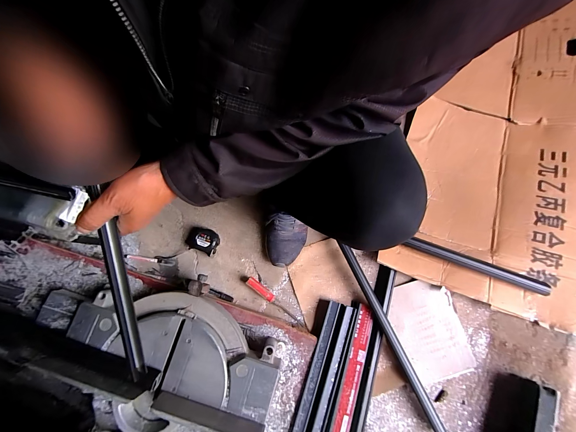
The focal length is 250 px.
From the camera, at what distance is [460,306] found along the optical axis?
64.4 cm

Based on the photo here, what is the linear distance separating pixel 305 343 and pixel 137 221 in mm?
484

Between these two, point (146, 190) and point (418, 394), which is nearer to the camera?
point (146, 190)

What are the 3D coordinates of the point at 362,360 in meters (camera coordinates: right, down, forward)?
(0.178, 0.348, 0.596)

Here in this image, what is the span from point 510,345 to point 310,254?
527 mm

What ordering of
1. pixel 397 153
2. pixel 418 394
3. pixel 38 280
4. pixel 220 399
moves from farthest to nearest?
pixel 38 280, pixel 418 394, pixel 220 399, pixel 397 153

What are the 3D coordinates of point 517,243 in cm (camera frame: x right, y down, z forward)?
(58.2, 6.9, 62.9)

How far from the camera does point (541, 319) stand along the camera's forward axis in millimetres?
587

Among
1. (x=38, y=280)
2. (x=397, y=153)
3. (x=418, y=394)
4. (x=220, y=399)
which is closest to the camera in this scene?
(x=397, y=153)

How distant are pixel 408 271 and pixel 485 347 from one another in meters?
0.256

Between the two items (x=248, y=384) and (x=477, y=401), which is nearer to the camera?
(x=248, y=384)

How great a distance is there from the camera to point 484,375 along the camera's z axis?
597 mm

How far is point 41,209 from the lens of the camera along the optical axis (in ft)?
2.085

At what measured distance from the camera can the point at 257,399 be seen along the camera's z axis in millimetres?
517

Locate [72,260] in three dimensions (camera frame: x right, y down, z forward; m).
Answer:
(-0.566, 0.117, 0.651)

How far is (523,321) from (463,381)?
8.06 inches

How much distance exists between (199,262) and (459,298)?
698 mm

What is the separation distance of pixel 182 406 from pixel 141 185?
1.477 ft

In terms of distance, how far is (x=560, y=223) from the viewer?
2.018ft

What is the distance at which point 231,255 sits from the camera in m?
0.693

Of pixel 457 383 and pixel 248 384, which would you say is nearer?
pixel 248 384

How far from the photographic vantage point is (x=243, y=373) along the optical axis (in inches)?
20.92

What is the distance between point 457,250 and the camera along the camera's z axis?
0.656m
